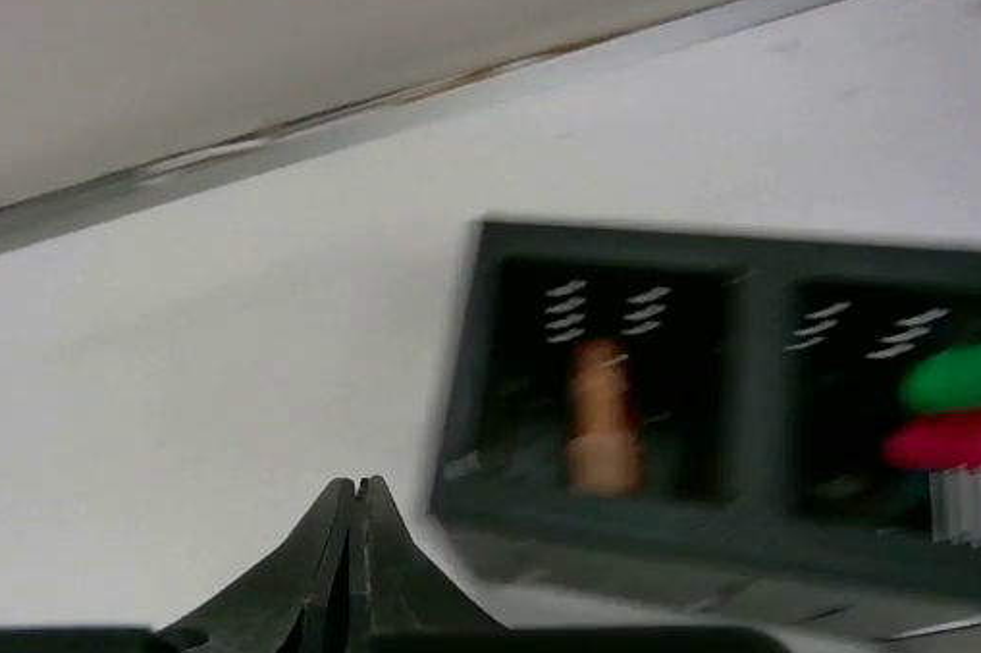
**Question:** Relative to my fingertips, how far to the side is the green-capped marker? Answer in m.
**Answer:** right by 0.172

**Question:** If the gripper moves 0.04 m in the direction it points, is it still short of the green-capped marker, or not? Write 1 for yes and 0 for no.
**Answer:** 1

